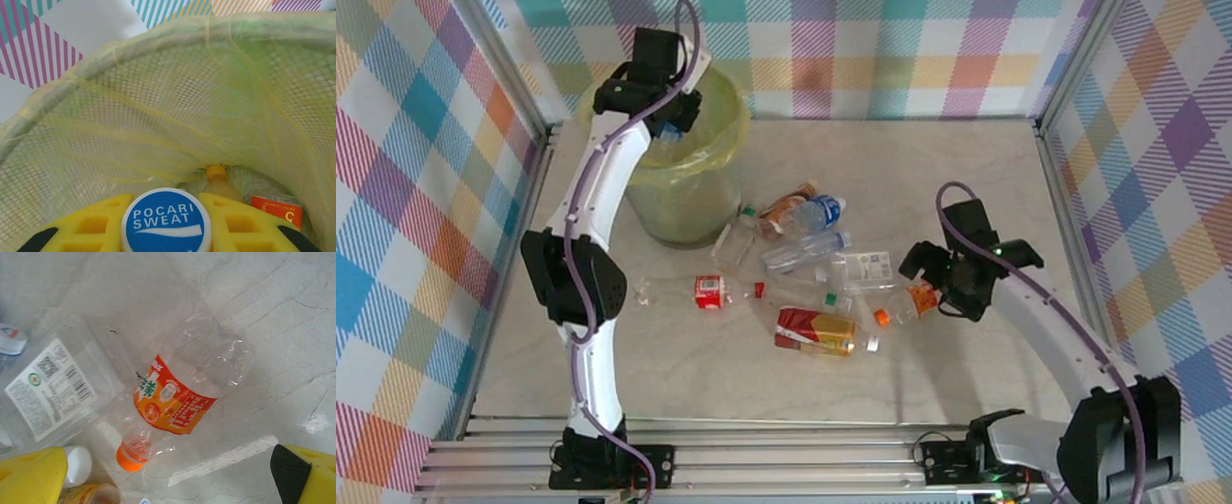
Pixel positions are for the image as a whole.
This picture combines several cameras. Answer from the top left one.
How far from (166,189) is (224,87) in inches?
2.89

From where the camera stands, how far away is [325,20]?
0.070m

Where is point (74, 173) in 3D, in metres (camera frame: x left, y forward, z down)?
(0.071, 0.161, 0.037)

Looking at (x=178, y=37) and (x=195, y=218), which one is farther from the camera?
(x=178, y=37)

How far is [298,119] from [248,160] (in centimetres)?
16.5

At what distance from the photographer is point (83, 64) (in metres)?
0.113

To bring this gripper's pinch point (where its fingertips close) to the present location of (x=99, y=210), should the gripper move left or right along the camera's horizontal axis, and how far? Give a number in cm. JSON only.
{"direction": "left", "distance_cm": 2.4}

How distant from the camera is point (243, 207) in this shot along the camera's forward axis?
0.243 ft

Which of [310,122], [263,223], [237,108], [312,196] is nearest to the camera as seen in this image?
[263,223]

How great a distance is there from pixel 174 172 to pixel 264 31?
215 mm

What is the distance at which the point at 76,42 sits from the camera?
0.247 m

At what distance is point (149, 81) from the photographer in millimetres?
122

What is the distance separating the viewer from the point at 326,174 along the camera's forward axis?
5.53 inches

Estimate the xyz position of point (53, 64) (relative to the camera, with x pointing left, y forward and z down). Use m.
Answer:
(0.143, 0.262, -0.079)

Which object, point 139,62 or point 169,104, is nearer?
point 139,62

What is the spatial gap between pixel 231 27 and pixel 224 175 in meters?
0.258

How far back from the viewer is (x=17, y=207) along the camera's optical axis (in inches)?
5.29

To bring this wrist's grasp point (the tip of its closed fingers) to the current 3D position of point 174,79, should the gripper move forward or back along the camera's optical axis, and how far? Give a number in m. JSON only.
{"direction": "forward", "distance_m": 0.028}

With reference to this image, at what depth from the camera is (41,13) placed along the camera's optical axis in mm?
208

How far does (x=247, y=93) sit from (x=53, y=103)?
11.2cm

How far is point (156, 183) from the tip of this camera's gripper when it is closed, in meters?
0.178

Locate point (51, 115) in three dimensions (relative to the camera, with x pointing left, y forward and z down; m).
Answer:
(0.068, 0.122, -0.007)

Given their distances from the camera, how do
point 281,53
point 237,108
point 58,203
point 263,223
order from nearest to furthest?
point 263,223 < point 281,53 < point 237,108 < point 58,203

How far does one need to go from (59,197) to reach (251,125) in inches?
6.16

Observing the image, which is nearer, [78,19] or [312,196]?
[312,196]

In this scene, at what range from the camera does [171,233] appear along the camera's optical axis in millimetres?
62

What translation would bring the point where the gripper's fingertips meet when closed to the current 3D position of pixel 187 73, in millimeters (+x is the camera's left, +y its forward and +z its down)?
(-12, 23, -65)
